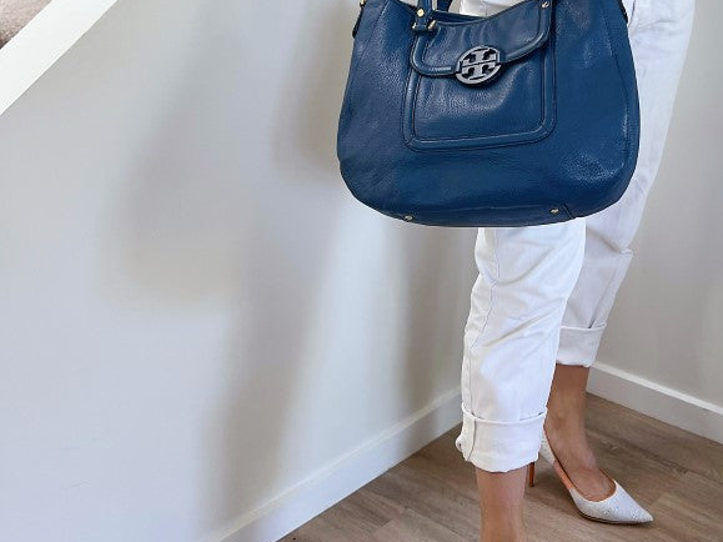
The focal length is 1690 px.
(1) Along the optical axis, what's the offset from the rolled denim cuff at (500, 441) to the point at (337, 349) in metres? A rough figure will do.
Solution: Roughly 0.3 m
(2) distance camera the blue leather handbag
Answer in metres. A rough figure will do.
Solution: Roughly 1.9 m
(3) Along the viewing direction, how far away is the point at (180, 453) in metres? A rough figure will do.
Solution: Roughly 2.2 m
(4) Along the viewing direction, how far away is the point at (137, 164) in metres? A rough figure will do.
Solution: Roughly 2.1 m
